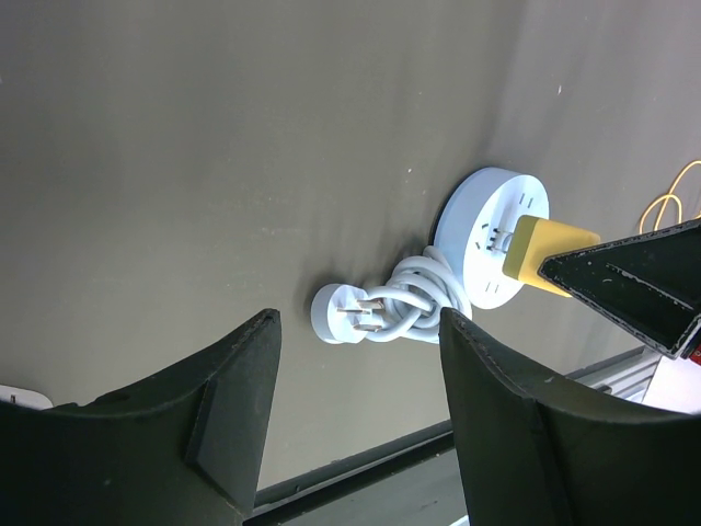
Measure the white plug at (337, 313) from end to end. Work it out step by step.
True size ≈ 4.1 cm
Endpoints: (311, 313), (377, 313)
Size in pixels = 377 − 311 = 66 px
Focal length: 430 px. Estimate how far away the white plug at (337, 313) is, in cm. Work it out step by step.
Distance = focal length × true size / size in pixels = 430 × 4.1 / 66 = 26.7 cm
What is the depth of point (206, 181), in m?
0.196
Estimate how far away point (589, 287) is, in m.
0.232
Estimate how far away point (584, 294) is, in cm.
23.4
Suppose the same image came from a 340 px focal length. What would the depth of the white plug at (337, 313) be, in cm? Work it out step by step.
Distance = focal length × true size / size in pixels = 340 × 4.1 / 66 = 21.1 cm
